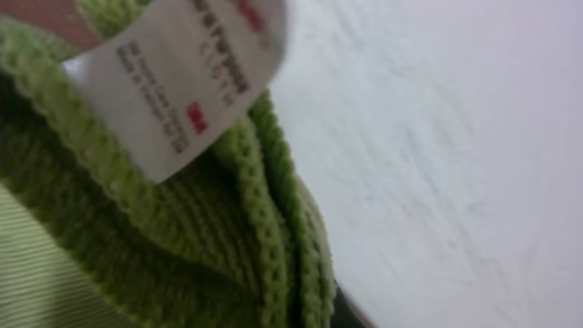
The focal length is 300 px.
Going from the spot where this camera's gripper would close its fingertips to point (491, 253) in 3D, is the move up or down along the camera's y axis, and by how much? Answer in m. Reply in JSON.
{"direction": "down", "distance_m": 0.049}

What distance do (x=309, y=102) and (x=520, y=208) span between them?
190mm

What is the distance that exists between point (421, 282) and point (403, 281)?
19 mm

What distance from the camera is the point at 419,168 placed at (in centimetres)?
24.4

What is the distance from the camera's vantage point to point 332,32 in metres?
0.204

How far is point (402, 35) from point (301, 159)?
0.132 meters

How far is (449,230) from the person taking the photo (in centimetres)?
27.1

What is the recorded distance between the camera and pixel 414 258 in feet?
1.005

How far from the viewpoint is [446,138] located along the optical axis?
22.2cm

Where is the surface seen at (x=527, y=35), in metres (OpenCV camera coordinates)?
(0.136, -0.075, 0.170)

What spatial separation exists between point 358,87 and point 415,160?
0.255 feet

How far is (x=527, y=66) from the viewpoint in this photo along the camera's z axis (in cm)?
17.9

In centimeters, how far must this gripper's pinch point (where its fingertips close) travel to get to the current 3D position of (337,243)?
24.1

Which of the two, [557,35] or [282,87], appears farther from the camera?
[282,87]

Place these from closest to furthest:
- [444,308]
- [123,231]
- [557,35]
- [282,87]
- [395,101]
1. [123,231]
2. [557,35]
3. [395,101]
4. [282,87]
5. [444,308]

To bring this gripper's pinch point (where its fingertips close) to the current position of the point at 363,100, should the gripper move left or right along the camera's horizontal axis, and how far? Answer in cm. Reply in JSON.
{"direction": "right", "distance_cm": 5.5}

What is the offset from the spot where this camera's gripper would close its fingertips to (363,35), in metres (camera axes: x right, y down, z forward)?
(0.049, -0.121, 0.103)

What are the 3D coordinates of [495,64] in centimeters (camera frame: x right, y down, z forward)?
(12.7, -6.3, 18.4)

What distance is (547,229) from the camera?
237 mm

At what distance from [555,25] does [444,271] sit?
235mm

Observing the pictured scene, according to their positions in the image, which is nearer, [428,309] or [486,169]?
[486,169]

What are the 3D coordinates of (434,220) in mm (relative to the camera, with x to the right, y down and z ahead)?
(129, 51, 269)

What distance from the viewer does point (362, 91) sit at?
22.2 cm

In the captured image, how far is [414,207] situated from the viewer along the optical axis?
26.8cm

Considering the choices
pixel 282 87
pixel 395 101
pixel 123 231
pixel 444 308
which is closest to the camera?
pixel 123 231

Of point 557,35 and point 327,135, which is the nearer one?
point 557,35

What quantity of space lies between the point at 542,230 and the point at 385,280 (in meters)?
0.160
